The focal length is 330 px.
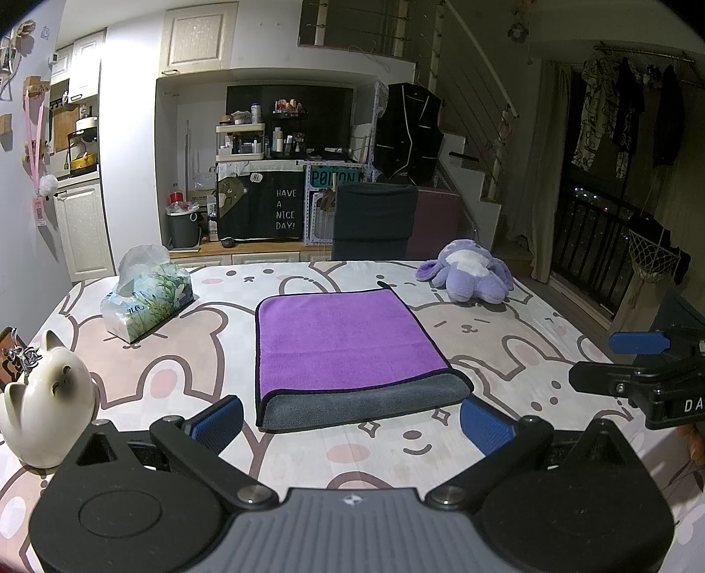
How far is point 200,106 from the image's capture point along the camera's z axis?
6.218 ft

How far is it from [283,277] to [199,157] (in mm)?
2100

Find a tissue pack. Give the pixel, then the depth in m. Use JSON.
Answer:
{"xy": [148, 304], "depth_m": 0.487}

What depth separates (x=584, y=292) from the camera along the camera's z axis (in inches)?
98.24

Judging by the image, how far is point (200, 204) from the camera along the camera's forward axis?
2.263 meters

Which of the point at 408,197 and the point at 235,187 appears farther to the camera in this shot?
the point at 235,187

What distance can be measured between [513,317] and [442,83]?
2046mm

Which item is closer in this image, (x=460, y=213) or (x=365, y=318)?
(x=365, y=318)

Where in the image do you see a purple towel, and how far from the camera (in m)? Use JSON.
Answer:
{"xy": [344, 335], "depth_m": 0.557}

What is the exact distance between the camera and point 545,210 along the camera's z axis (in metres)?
2.647

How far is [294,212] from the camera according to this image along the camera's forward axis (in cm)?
220.8

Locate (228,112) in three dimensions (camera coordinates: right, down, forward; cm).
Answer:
(-91.0, -155.7, 196.4)

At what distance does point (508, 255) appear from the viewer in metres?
2.810

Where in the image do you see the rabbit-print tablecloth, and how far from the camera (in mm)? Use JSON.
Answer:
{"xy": [507, 353], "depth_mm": 558}

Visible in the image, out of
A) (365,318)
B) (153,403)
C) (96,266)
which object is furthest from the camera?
(96,266)

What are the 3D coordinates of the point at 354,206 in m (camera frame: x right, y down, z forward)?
(0.013, -0.490, 1.345)

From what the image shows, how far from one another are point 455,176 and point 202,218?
1.915m

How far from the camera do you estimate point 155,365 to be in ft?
1.465

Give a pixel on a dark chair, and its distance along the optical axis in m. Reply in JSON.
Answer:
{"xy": [375, 220], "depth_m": 1.415}

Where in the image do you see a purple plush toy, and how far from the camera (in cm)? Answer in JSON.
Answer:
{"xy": [469, 277], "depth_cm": 67.9}

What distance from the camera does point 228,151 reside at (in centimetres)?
188.4

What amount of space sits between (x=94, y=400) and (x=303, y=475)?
0.320 metres
